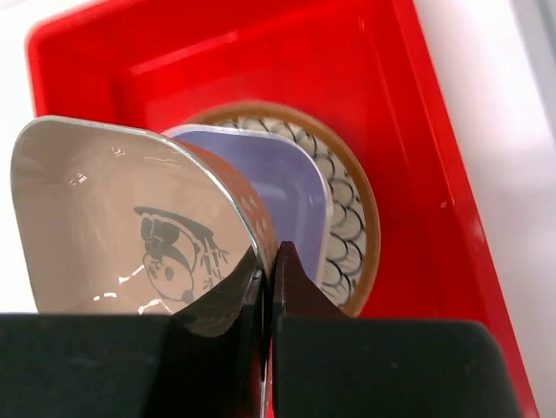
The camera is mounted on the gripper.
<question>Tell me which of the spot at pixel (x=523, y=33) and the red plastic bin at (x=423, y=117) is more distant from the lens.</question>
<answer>The spot at pixel (x=523, y=33).</answer>
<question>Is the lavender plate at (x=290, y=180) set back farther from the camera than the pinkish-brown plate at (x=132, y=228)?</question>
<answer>Yes.</answer>
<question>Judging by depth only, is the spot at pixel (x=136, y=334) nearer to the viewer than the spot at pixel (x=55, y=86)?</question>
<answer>Yes.</answer>
